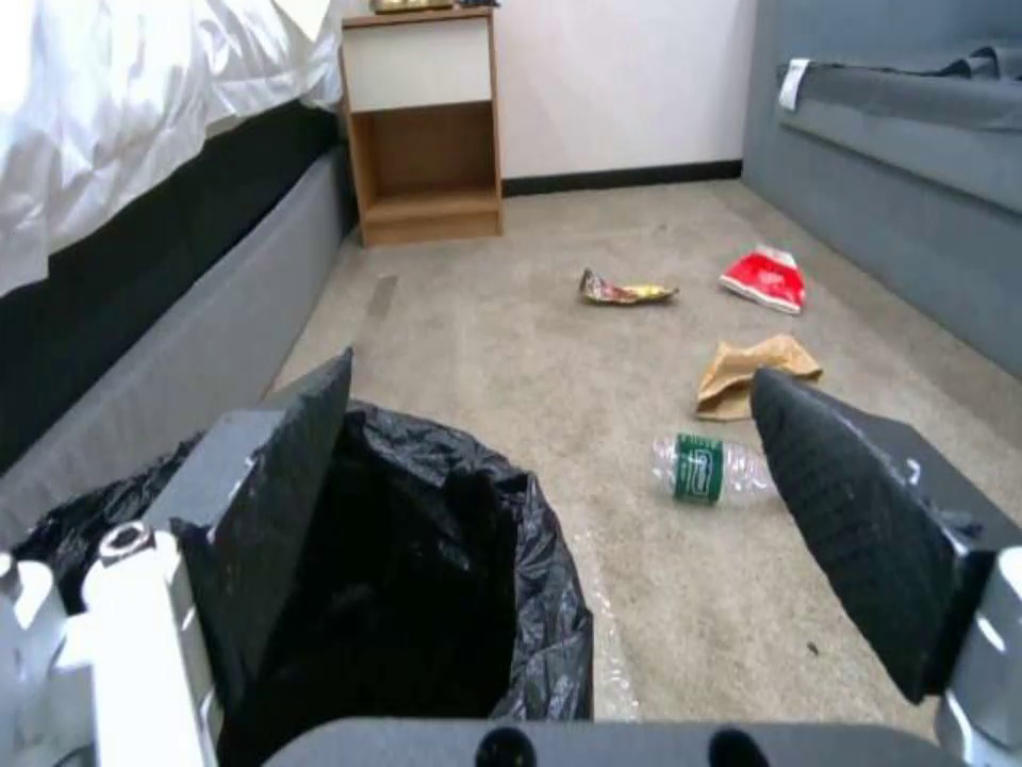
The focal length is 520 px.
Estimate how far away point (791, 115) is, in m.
1.372
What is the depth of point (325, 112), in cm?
149.1
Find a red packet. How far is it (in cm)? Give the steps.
Position in the image: (768, 278)
Edge pixels: (758, 301), (780, 251)
Apparent size = sqrt((780 - 758)**2 + (301 - 251)**2) = 55 px
Actual size ~ 11.3 cm
Depth = focal length * actual size / apparent size = 520 * 11.3 / 55 = 106.8 cm
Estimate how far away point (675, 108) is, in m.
1.688
